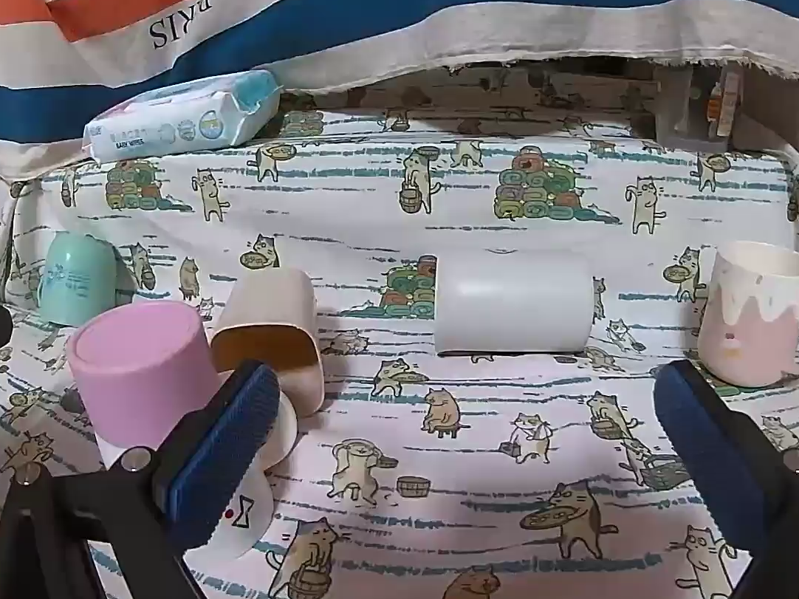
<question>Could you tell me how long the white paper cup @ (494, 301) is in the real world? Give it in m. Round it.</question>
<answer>Approximately 0.11 m.</answer>
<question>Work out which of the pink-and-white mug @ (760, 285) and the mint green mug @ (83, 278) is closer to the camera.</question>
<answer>The pink-and-white mug.</answer>
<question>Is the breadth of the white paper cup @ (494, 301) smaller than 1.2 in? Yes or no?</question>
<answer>No.</answer>
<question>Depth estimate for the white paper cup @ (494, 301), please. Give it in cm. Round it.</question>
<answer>Approximately 30 cm.</answer>
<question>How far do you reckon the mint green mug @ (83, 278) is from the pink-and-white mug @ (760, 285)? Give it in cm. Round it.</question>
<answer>Approximately 56 cm.</answer>
